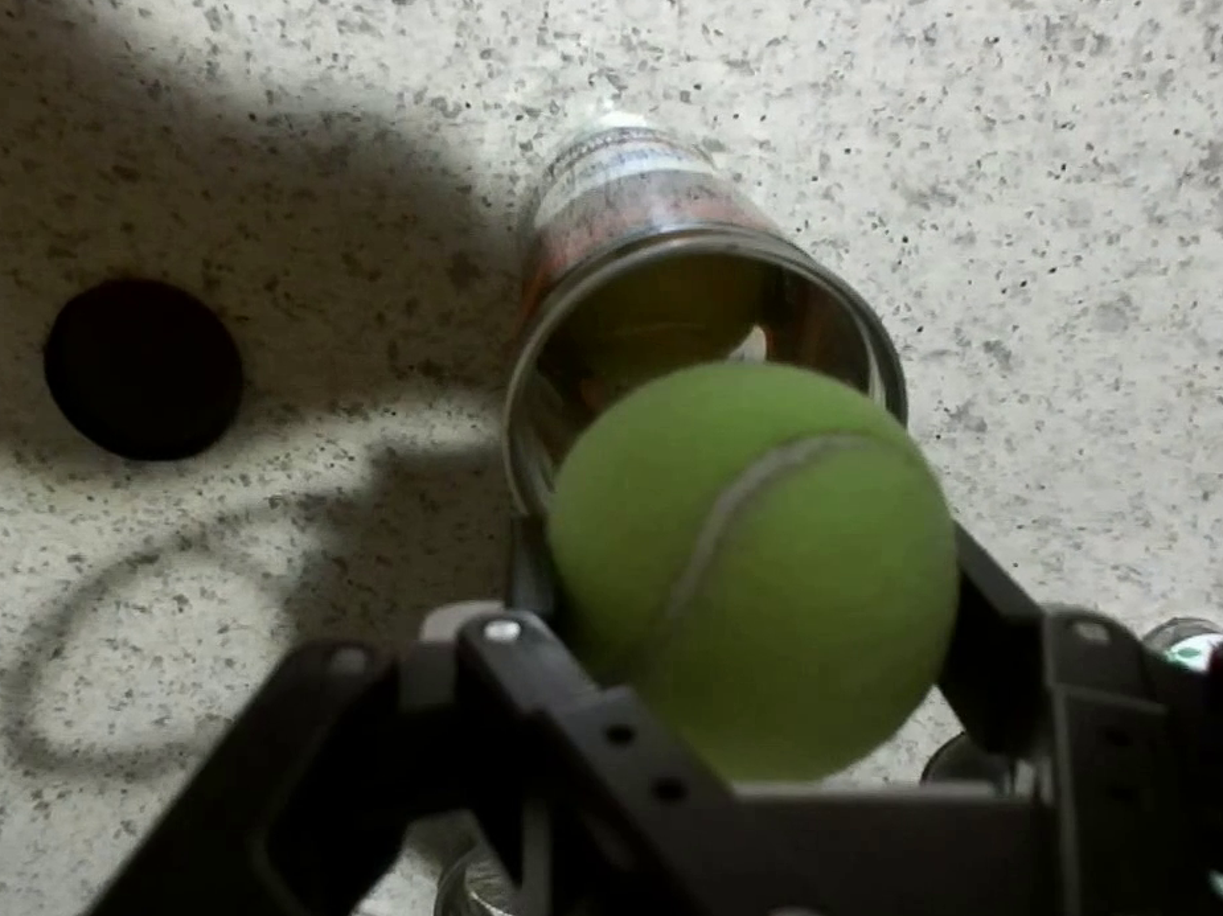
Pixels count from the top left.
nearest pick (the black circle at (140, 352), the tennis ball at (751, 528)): tennis ball
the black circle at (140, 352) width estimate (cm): 7.8
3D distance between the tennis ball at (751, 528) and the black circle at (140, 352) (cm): 32.9
